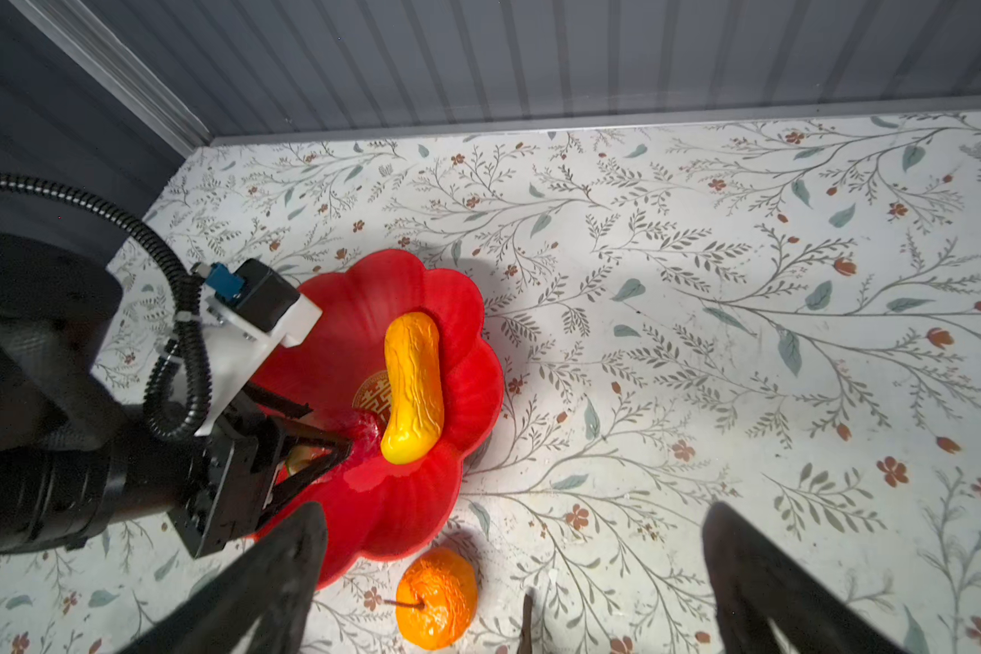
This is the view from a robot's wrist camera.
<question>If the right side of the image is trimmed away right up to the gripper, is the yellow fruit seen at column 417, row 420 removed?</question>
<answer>No</answer>
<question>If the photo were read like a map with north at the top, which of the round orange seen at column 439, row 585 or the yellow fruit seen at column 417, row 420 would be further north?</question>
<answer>The yellow fruit</answer>
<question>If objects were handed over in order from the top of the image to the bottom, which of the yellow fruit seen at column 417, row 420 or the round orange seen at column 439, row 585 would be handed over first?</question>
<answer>The yellow fruit</answer>
